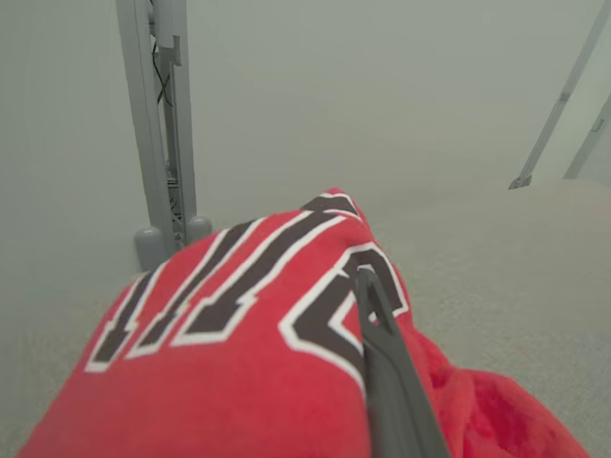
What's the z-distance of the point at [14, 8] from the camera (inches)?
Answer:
It's 13.5 in away.
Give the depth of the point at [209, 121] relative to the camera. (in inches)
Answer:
Close to 19.4 in.
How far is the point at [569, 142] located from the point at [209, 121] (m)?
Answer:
Straight line: 0.878 m.
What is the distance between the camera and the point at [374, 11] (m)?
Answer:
Looks like 0.495 m.
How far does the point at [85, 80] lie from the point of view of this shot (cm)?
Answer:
Roughly 40.5 cm from the viewpoint.
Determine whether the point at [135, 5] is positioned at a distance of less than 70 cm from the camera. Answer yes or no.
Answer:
yes
